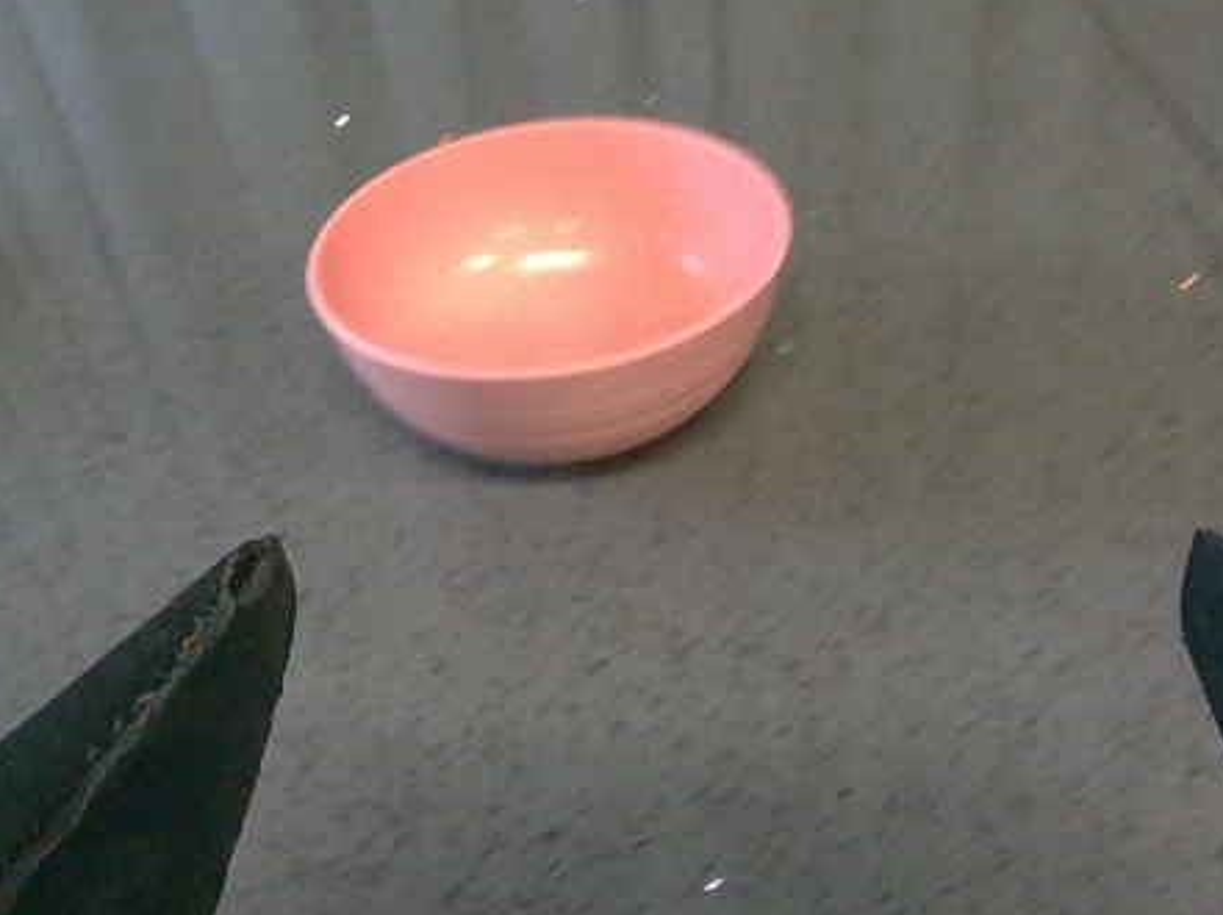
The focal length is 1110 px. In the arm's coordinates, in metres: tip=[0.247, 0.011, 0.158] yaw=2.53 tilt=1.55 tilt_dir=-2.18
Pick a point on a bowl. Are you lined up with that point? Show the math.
Bowl: pixel (553, 286)
Going straight down, the gripper lands: below the picture
Error right in the picture ≈ -0.038 m
Error up in the picture ≈ 0.255 m
Picture right, in the arm's axes = (cos(yaw), sin(yaw)) = (cos(2.53), sin(2.53)) = (-0.819, 0.574)
Picture up, in the arm's axes = (-sin(yaw), cos(yaw)) = (-0.574, -0.819)
Move = error right * picture right + error up * picture up = -0.038 * (-0.819, 0.574) + 0.255 * (-0.574, -0.819) = (-0.115, -0.231) m
Target = tip + move = (0.247, 0.011) + (-0.115, -0.231) = (0.132, -0.220) m
Length of the move = sqrt((-0.115)^2 + (-0.231)^2) = 0.258 m
Lined up (within 0.02 m)? 0.258 >= 0.02, so no
